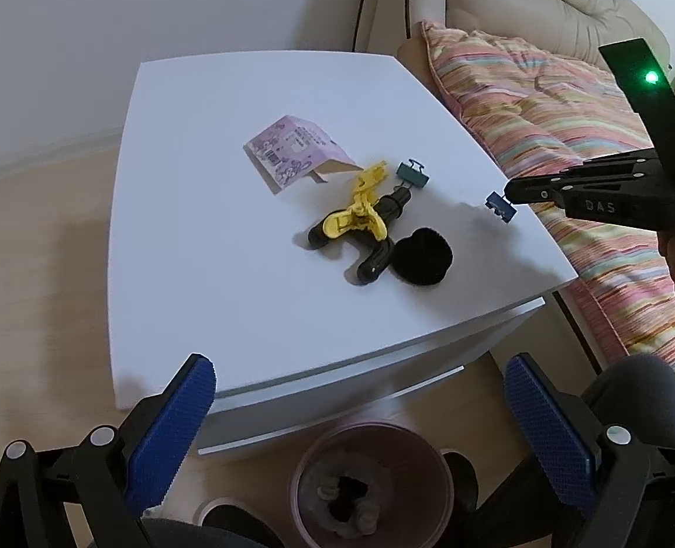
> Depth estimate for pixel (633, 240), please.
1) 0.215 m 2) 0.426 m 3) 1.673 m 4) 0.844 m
2
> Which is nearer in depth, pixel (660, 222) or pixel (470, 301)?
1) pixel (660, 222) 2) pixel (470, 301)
1
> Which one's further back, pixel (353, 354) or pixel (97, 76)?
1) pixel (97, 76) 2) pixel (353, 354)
1
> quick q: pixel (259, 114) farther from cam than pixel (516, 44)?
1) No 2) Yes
1
